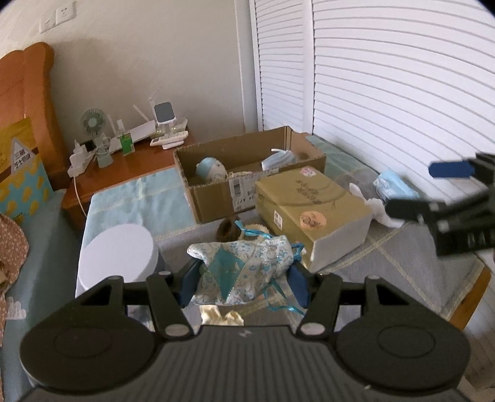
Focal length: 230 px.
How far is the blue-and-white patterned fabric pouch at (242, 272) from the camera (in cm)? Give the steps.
Physical size ≈ 4.1 cm
Endpoints: (238, 240), (246, 302)
Size in the image = √((246 - 238)² + (302 - 240)²) = 63 px
Distance = focal length × physical size / size in the image = 230 × 4.1 / 63 = 15.0 cm
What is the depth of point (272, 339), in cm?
5.5
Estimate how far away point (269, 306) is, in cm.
22.6
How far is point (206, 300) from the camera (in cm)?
13.2
